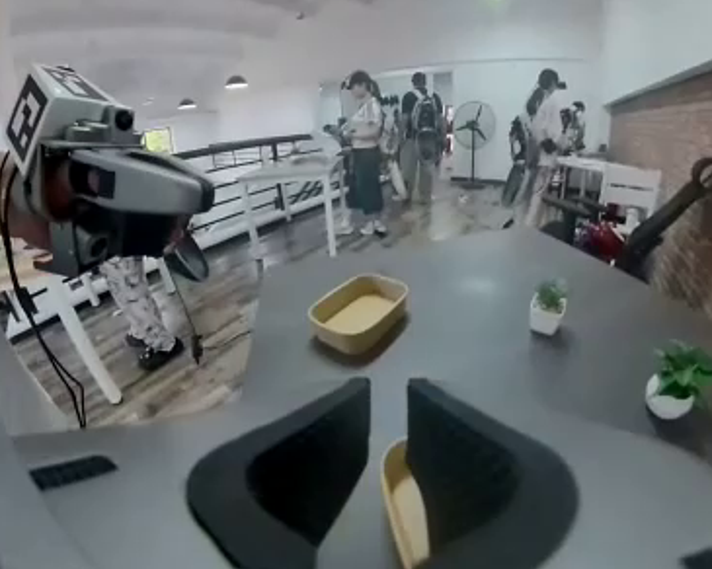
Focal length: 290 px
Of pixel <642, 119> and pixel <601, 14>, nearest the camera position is pixel <642, 119>.
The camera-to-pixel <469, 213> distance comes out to 11.1 feet.
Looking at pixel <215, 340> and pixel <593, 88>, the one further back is pixel <593, 88>.
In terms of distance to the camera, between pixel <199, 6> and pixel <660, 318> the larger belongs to pixel <199, 6>.
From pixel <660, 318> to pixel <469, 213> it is 10.7 feet.
